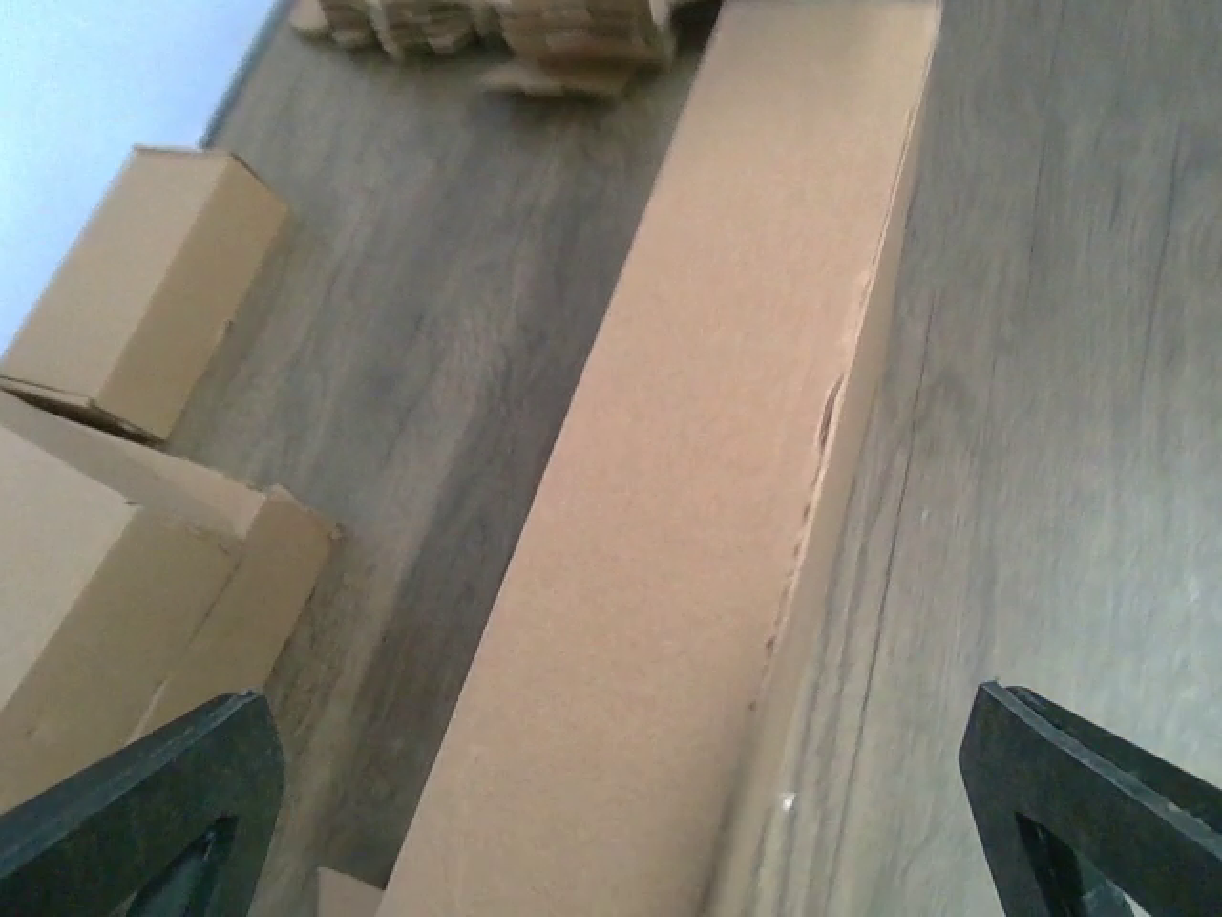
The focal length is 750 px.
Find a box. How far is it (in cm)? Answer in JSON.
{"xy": [121, 335], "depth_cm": 43.0}
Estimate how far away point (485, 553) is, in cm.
37.4
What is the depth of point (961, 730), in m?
0.29
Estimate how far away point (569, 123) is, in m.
0.47
